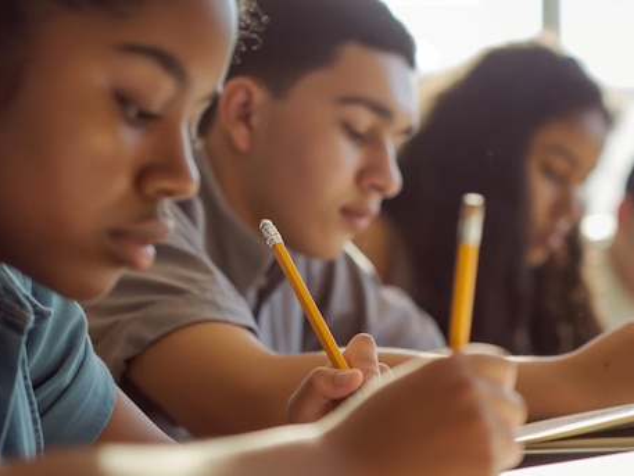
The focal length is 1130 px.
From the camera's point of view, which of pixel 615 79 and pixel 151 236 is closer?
pixel 151 236

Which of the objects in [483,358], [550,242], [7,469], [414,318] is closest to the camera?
[7,469]

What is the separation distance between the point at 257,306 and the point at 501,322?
0.40 meters

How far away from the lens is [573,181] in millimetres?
1089

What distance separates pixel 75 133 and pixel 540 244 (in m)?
0.84

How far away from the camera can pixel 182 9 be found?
1.22ft

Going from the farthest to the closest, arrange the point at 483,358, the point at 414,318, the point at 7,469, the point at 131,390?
the point at 414,318, the point at 131,390, the point at 483,358, the point at 7,469

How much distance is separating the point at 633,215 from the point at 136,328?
3.42 feet

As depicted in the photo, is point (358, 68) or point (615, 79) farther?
point (615, 79)

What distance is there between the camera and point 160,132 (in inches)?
14.9

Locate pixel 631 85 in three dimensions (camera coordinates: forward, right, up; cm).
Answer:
(155, 43, 21)

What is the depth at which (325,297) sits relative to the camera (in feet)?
2.59

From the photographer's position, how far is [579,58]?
1132 millimetres

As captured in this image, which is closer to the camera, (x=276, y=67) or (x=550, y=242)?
(x=276, y=67)

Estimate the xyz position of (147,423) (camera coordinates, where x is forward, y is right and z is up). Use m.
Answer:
(0.54, -0.08, -0.09)

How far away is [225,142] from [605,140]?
563 mm

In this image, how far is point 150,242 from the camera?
39 centimetres

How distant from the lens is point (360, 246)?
2.56 ft

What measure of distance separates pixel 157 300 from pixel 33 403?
0.16 m

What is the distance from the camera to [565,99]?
1.07m

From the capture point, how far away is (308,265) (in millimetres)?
752

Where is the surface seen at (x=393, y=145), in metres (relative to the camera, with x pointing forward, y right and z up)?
(0.73, 0.05, 0.06)

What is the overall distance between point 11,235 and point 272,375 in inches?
9.9
